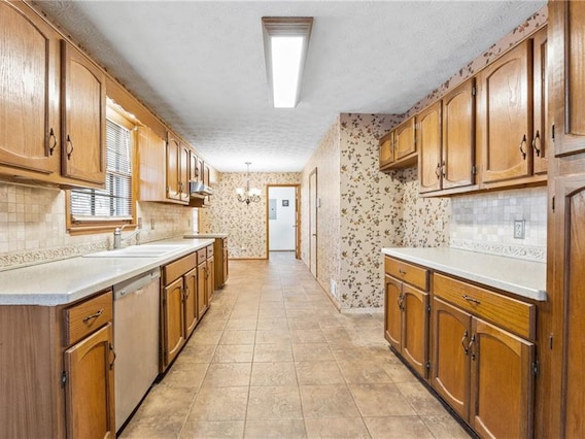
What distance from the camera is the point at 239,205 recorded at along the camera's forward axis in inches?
310

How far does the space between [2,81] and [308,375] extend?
2.39 meters

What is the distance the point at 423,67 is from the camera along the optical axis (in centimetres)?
257

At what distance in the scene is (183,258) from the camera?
265cm

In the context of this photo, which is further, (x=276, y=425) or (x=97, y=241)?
(x=97, y=241)

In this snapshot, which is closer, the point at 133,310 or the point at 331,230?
the point at 133,310

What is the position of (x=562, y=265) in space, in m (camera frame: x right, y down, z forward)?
(0.96, 0.16, 1.13)

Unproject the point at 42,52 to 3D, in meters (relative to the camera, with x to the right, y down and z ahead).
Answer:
(-1.19, -0.80, 1.41)

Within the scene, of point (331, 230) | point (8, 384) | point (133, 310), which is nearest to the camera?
point (8, 384)

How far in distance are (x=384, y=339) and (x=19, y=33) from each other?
10.7 ft

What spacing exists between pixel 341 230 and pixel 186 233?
275 cm

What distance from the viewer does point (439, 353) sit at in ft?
6.26

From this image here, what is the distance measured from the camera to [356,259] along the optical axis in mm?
3758

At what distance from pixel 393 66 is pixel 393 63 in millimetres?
56

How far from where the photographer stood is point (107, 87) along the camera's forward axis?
2.10 metres

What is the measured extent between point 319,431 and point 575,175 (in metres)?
1.66

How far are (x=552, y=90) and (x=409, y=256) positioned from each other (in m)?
1.30

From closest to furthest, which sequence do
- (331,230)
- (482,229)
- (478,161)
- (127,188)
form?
(478,161) < (482,229) < (127,188) < (331,230)

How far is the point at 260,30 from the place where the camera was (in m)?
1.96

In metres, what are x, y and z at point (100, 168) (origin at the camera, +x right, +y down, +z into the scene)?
(-1.22, -0.32, 1.88)

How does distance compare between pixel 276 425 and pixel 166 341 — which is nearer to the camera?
pixel 276 425

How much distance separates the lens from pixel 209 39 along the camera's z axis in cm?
203

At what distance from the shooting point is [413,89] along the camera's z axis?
3.01 meters
